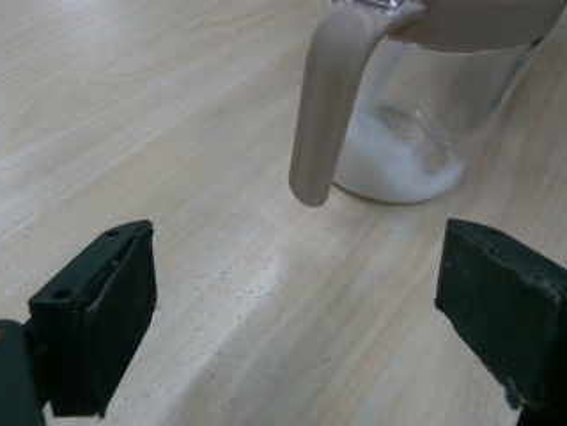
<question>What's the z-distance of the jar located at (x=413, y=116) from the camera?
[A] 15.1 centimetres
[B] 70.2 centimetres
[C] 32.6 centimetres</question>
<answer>A</answer>
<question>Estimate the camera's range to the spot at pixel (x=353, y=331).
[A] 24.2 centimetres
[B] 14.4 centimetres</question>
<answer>B</answer>
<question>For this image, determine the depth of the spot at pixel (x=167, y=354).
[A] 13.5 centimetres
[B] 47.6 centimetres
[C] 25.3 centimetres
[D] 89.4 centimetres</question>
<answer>A</answer>
